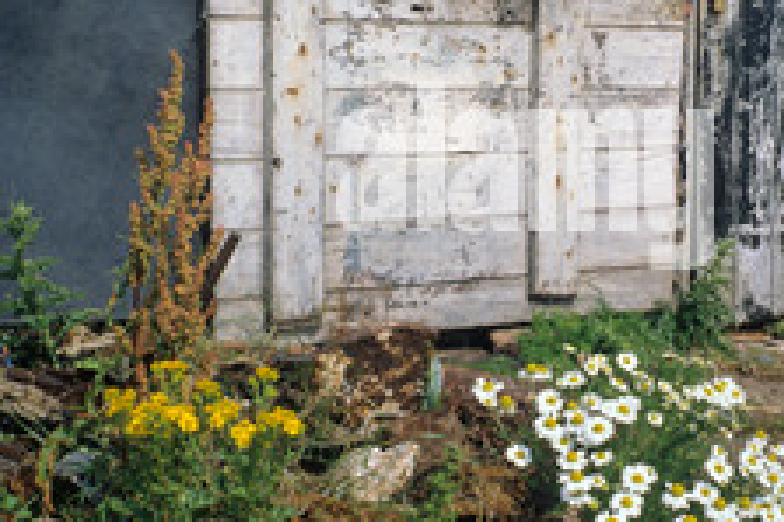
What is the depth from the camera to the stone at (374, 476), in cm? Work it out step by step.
Edges: (330, 480), (415, 470)
Actual span across the view ≈ 24.3 cm
Span in the image = √((415 − 330)² + (480 − 470)²) = 86 px
Focal length ≈ 1310 px
Depth = focal length × actual span / span in the image = 1310 × 24.3 / 86 = 370.2 cm
